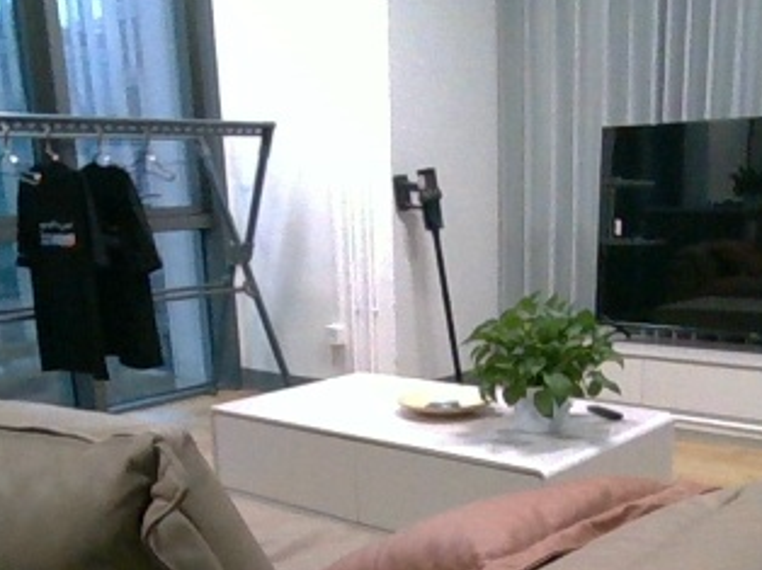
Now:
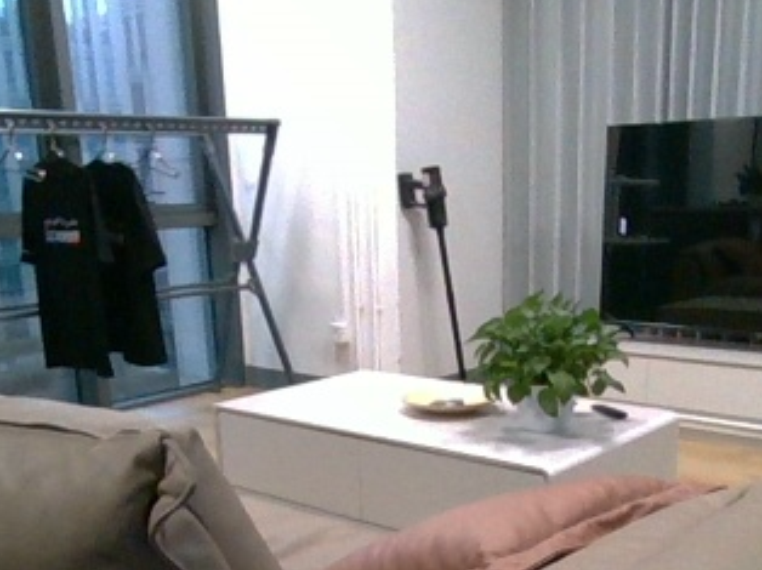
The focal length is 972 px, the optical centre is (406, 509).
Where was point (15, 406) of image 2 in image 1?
[8, 410]
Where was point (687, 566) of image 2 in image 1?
[681, 567]
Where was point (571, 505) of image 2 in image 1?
[566, 507]
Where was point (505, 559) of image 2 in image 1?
[500, 560]
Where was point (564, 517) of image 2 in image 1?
[559, 519]
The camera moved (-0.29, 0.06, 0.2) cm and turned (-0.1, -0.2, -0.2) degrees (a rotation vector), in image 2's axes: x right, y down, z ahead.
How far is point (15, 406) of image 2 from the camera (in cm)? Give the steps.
Match in image 1: (8, 410)
Lens distortion: small
Without the rotation = (8, 410) rotated by (0.1, 0.2, 0.2) degrees = (12, 407)
Disparity in x = 12 - 15 = -3 px, too small to triangulate
Depth by eye ≈ 78.8 cm
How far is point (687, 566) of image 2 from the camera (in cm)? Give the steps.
Match in image 1: (681, 567)
Lens distortion: small
Without the rotation = (681, 567) rotated by (0.1, 0.2, 0.2) degrees = (684, 566)
Disparity in x = 684 - 687 = -3 px, too small to triangulate
Depth by eye ≈ 85.5 cm
